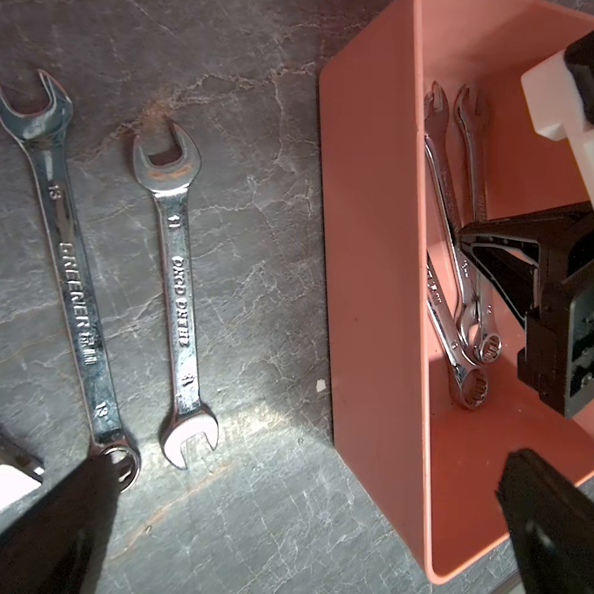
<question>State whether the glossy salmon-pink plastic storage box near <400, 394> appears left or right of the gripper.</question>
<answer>right</answer>
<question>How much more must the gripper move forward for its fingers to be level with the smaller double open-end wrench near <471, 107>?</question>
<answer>223 millimeters</answer>
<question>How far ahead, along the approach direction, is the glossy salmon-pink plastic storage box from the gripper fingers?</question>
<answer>63 millimeters</answer>
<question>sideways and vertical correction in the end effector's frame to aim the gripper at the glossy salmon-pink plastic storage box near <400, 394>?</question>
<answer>right by 38 millimeters, then down by 42 millimeters</answer>
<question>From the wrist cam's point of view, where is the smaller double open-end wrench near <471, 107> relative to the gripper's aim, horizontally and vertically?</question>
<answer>right by 111 millimeters, then up by 41 millimeters</answer>
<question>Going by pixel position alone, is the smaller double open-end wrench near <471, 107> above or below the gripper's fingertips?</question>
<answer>above</answer>
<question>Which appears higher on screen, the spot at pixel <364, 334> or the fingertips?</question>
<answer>the spot at pixel <364, 334></answer>
